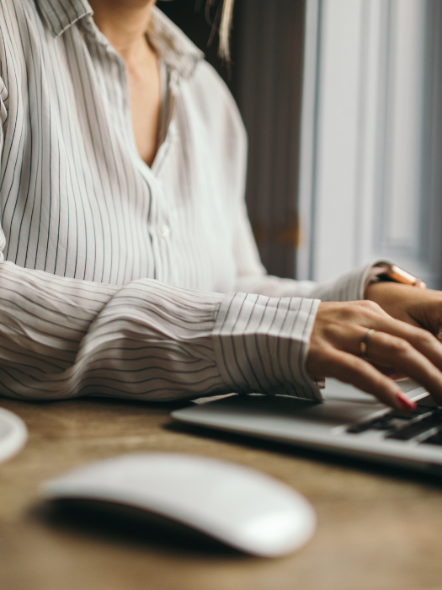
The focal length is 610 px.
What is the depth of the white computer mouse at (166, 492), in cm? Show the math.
Endpoints: (60, 475), (306, 542)
Actual size ≈ 10.5 cm
Size in the image = √((306 − 60)² + (542 − 475)²) = 255 px
Depth = focal length × actual size / size in the image = 610 × 10.5 / 255 = 25.1 cm
